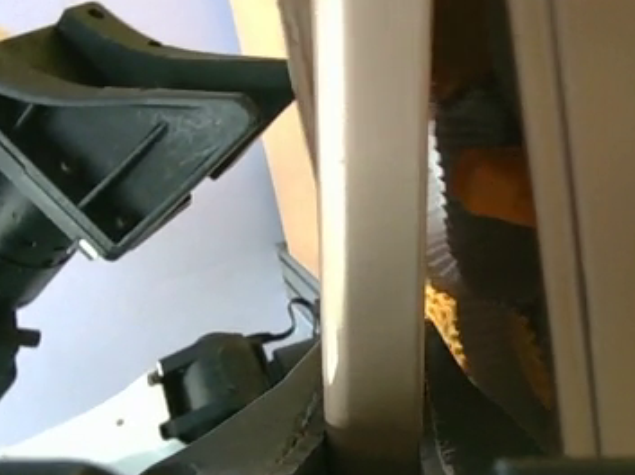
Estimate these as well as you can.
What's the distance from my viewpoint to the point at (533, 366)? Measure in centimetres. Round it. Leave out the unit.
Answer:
22
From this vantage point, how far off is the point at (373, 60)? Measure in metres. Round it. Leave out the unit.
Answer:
0.08
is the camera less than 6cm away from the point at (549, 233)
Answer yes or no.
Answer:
no
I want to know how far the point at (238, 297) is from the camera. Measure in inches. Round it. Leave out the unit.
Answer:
34
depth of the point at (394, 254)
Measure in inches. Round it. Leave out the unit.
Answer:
3
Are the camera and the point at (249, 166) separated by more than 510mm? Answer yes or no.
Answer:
yes
